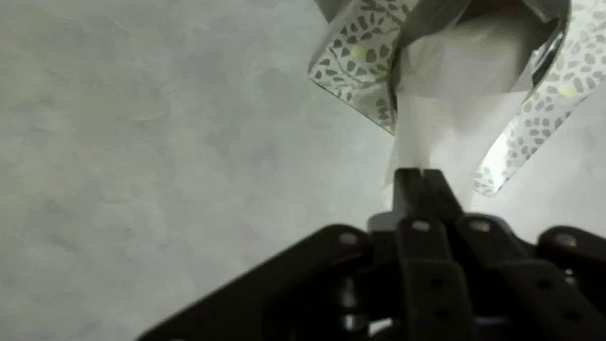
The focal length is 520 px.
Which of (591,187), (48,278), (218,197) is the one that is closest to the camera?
(591,187)

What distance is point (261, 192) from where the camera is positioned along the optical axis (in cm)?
43.2

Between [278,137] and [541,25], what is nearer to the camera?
[541,25]

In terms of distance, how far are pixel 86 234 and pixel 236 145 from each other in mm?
171

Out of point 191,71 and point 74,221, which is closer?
point 191,71

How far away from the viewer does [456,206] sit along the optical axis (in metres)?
0.140

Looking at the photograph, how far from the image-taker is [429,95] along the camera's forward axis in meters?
0.189

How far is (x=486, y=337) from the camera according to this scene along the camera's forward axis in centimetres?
9.1

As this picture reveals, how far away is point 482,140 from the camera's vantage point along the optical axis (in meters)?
0.186

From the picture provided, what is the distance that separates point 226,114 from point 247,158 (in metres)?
0.039

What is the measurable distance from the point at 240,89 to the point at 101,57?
0.111m

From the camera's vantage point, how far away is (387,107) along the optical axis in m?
0.249

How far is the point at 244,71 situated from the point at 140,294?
242 mm

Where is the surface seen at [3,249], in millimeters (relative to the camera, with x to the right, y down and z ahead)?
(-276, 72, 500)

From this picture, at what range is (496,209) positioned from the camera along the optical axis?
1.328ft

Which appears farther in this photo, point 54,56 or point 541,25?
point 54,56

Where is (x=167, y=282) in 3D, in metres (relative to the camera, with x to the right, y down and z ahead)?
(-0.123, 0.102, 0.487)

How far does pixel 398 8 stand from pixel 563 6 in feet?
0.231

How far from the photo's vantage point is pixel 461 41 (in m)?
0.202

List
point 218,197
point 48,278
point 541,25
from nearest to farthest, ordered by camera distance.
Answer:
1. point 541,25
2. point 218,197
3. point 48,278

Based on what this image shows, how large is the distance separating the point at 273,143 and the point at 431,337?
0.337 metres

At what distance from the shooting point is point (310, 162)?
0.414m

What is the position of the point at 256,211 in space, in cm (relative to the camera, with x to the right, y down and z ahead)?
(-3.9, 3.4, 44.1)
